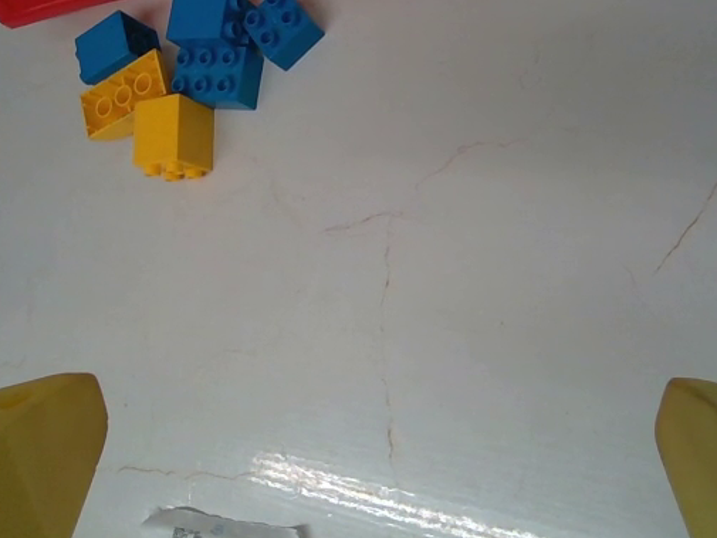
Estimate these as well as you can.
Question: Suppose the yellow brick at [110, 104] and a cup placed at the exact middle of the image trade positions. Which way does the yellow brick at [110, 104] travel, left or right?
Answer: Right.

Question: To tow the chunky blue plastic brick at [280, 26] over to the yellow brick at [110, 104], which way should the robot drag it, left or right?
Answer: Left.

